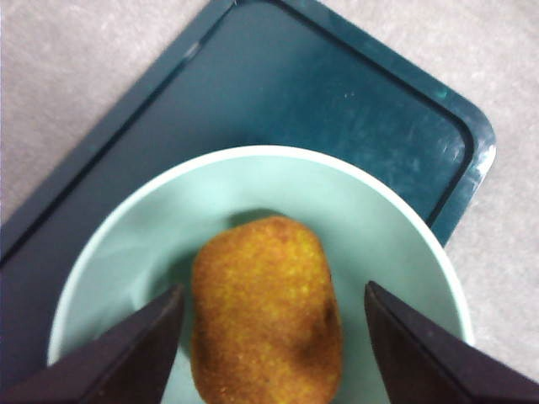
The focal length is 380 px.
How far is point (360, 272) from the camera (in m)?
0.15
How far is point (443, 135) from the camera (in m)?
0.19
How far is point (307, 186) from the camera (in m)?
0.14
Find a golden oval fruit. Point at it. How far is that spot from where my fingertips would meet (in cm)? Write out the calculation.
Where the fingertips would meet: at (278, 294), depth ≈ 12.3 cm
Golden oval fruit: at (266, 314), depth ≈ 11.8 cm
Forward = object depth - fingertip depth = 11.8 - 12.3 = -0.5 cm
Right of the fingertips ≈ -0.4 cm
Down from the fingertips ≈ 0.5 cm
Total distance = √(forward² + right² + down²) = √((-0.5)² + (-0.4)² + 0.5²) = 0.8 cm
